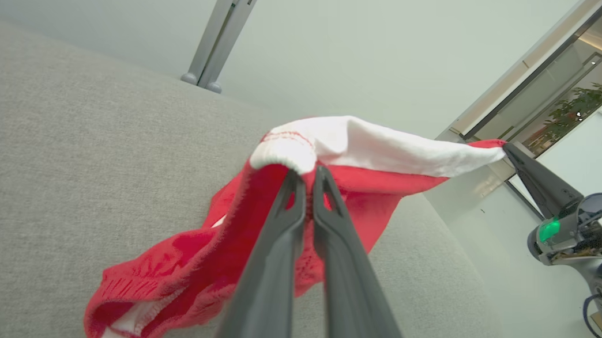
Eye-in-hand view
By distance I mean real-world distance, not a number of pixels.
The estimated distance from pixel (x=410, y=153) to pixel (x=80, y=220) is 0.253m.
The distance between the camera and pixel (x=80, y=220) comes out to 0.223m.
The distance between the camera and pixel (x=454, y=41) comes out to 0.910m.
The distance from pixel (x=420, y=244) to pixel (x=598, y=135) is 3.875m.
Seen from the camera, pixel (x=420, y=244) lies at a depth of 0.520m.
